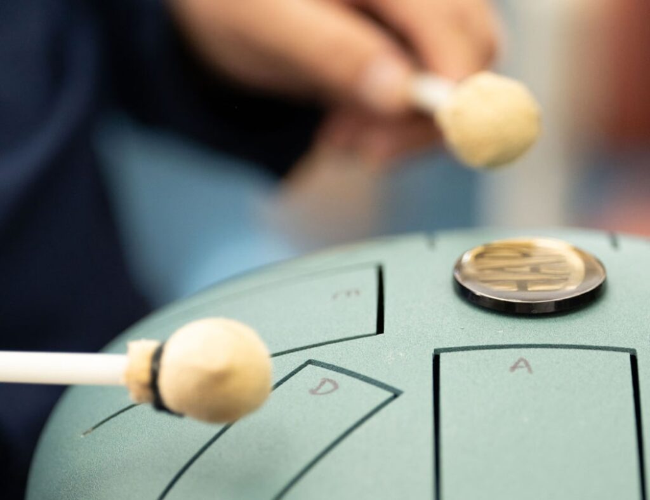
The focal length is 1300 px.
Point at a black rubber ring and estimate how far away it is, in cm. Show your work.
Location: (155, 380)
Endpoints: (156, 347), (160, 411)
Size in the image = sqrt((160 - 156)^2 + (411 - 347)^2) = 64 px
Physical size ≈ 1.3 cm
Distance = focal length * physical size / size in the image = 1300 * 1.3 / 64 = 26.4 cm
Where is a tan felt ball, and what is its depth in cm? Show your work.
Location: (211, 370)
Endpoints: (127, 371), (270, 370)
Size in the image = sqrt((270 - 127)^2 + (371 - 370)^2) = 143 px
Physical size ≈ 2.9 cm
Distance = focal length * physical size / size in the image = 1300 * 2.9 / 143 = 26.4 cm
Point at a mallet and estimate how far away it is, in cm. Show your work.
Location: (481, 115)
Endpoints: (411, 88), (536, 138)
Size in the image = sqrt((536 - 411)^2 + (138 - 88)^2) = 135 px
Physical size ≈ 3.8 cm
Distance = focal length * physical size / size in the image = 1300 * 3.8 / 135 = 36.6 cm
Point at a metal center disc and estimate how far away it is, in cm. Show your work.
Location: (529, 276)
Endpoints: (454, 274), (604, 277)
Size in the image = sqrt((604 - 454)^2 + (277 - 274)^2) = 150 px
Physical size ≈ 3.8 cm
Distance = focal length * physical size / size in the image = 1300 * 3.8 / 150 = 32.9 cm
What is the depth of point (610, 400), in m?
0.287
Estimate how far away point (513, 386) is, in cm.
29.1
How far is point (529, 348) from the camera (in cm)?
30.4
